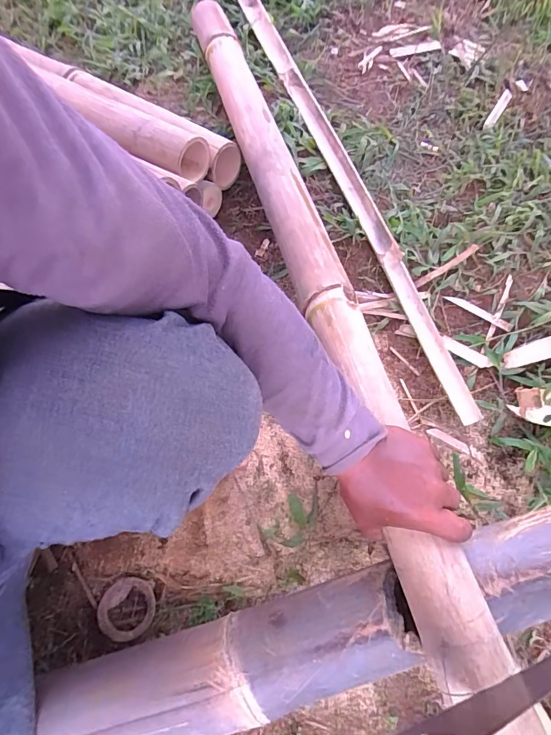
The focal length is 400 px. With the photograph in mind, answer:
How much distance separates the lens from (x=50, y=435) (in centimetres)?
21.6

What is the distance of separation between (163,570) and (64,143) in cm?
52.0

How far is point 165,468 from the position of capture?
213 millimetres

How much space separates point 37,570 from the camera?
1.833ft

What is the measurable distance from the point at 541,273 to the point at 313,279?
420 mm

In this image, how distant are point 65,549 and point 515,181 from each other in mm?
931

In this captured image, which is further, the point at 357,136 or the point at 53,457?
the point at 357,136

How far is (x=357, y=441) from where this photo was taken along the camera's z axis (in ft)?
1.170

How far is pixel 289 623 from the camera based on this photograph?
0.409 m

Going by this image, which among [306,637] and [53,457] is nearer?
[53,457]

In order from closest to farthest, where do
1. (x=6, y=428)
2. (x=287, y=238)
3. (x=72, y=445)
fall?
(x=72, y=445) < (x=6, y=428) < (x=287, y=238)

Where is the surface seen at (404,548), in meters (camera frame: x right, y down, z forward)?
(0.126, 0.174, 0.384)

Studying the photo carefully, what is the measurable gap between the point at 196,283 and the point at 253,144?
49.8 cm

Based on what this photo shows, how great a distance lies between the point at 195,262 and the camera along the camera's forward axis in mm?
259

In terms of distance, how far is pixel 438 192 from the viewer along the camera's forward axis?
2.349 feet

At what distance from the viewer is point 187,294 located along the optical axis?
0.256 m

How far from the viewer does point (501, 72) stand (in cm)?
82.1

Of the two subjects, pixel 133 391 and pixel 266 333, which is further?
pixel 266 333

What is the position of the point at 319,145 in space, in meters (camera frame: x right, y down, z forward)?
(0.084, -0.420, 0.746)

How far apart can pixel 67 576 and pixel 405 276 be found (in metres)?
0.655

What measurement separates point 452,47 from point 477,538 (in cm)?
102.0

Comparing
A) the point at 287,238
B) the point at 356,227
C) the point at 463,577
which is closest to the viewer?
the point at 463,577

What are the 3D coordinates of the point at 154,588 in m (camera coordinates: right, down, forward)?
(-0.157, 0.289, 0.539)
